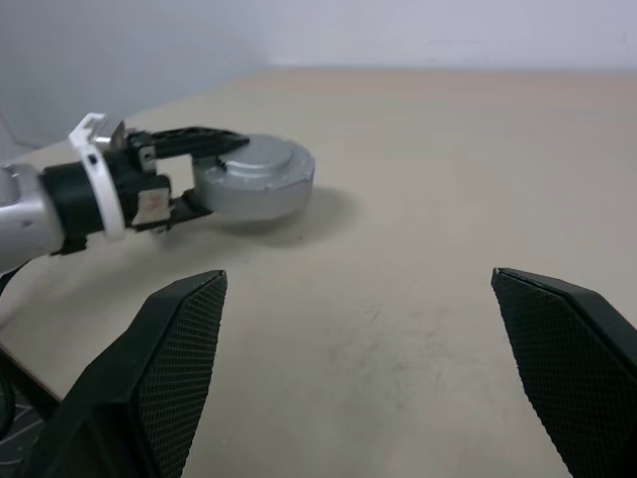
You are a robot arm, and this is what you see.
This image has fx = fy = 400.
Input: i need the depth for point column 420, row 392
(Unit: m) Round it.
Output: 0.19 meters
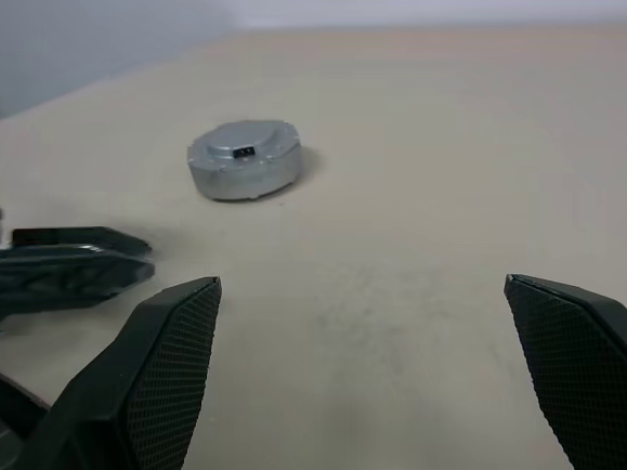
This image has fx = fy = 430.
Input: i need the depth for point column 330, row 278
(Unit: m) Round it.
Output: 0.23 meters
